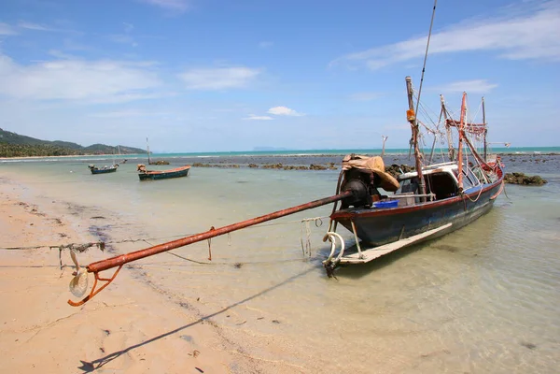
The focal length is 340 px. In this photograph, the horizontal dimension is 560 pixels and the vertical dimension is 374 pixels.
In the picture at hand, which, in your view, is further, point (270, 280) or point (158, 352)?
point (270, 280)

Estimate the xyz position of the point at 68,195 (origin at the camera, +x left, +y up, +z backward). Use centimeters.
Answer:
(1308, -55, -2098)

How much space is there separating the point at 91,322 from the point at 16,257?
4215mm

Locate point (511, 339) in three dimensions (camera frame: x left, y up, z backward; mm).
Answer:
(-3497, -2301, -5113)

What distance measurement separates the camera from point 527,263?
825 cm

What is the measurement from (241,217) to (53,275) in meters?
7.64

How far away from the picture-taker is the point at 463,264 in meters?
8.41

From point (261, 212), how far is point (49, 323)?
1021 cm

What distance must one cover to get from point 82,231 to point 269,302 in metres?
8.14

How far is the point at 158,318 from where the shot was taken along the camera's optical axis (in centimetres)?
541

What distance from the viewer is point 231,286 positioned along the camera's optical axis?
6918 mm

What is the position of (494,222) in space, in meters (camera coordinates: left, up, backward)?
(-8.11, -1.36, -12.84)

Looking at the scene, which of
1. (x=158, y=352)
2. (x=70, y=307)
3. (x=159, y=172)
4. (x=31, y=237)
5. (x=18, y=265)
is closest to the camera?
(x=158, y=352)

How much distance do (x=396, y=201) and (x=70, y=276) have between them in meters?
7.43

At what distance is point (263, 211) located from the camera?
15.0 meters

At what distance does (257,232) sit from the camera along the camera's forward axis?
36.9 feet

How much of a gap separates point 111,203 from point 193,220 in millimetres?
7351

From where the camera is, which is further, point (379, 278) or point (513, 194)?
point (513, 194)

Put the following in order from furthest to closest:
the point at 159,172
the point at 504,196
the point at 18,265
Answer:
the point at 159,172 → the point at 504,196 → the point at 18,265

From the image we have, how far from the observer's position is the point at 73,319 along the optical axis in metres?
5.14

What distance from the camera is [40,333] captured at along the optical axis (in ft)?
15.4

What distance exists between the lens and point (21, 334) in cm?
466

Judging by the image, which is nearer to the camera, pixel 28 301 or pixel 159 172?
pixel 28 301
